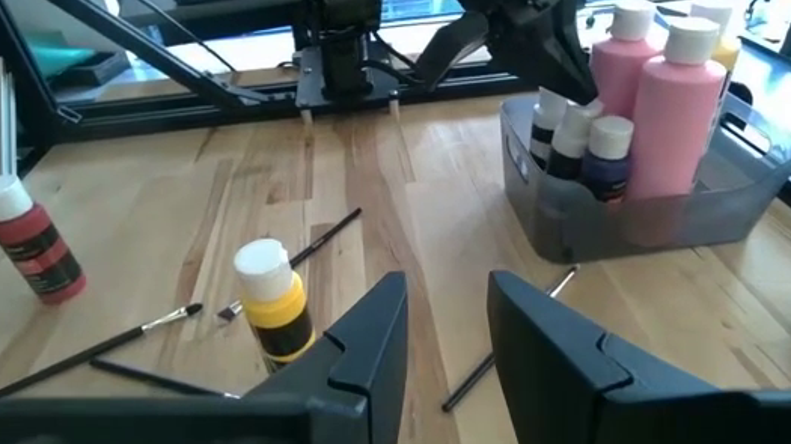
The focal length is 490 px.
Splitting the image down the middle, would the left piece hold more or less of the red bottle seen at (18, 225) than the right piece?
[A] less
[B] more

B

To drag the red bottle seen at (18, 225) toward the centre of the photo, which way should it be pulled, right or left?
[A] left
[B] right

B

